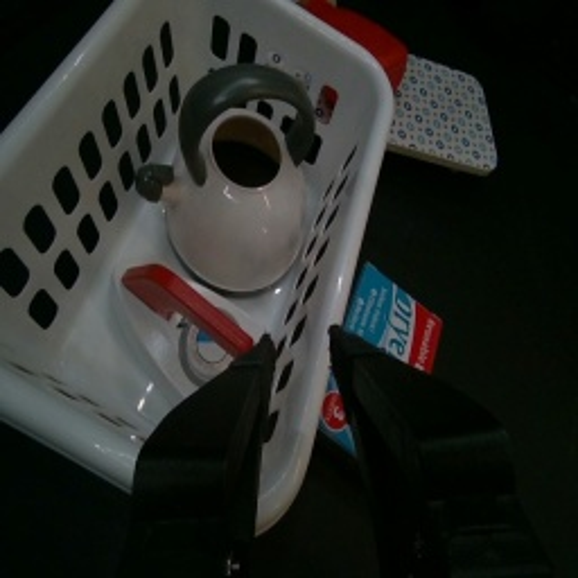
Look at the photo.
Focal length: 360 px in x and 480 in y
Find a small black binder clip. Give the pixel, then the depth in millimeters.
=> I don't see the small black binder clip anywhere in the frame.
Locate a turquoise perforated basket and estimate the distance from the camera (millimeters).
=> I don't see a turquoise perforated basket.
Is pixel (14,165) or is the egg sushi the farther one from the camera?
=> No egg sushi in view, so I can't say.
Point to the grey handle, then give the depth in millimeters.
=> (193,129), 218 millimeters
Find the basket. Give the pixel, then the depth in millimeters.
=> (68,159), 211 millimeters
